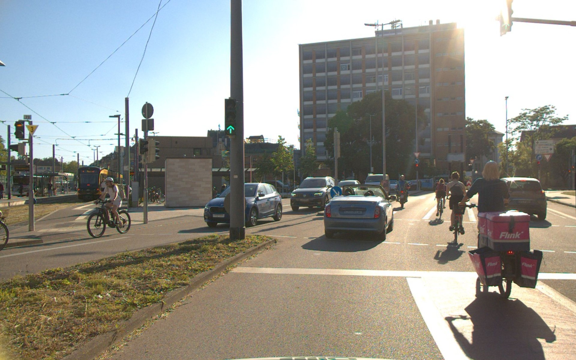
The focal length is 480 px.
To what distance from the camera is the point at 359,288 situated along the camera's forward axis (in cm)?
700

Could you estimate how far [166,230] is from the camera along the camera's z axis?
16244 mm

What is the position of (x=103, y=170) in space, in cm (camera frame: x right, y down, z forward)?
(-1985, -69, 5089)

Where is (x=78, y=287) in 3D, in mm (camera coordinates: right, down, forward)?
(-2793, 1367, 6315)

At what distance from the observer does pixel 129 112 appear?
33664 millimetres

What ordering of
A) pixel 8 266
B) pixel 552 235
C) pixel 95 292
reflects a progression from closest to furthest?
pixel 95 292 → pixel 8 266 → pixel 552 235

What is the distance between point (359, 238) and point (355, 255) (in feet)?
8.96

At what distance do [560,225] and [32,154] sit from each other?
18145 mm

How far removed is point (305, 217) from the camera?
19565 mm

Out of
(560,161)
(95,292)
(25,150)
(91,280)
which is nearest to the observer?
(95,292)

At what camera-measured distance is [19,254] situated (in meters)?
10.7

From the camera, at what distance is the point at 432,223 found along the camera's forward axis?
685 inches

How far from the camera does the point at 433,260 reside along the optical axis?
9538 millimetres

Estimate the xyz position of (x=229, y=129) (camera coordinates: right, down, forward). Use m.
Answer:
(-1.44, -1.03, 11.05)

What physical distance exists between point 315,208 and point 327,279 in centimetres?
1863

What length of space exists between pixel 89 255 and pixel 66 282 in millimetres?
3903

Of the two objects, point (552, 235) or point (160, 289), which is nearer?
point (160, 289)

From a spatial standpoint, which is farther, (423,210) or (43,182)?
(43,182)

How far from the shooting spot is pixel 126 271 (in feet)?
23.5

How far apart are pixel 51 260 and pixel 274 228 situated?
7301 millimetres

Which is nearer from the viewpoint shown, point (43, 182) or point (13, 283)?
point (13, 283)

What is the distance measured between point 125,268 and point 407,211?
1758 centimetres

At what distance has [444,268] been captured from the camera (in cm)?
866
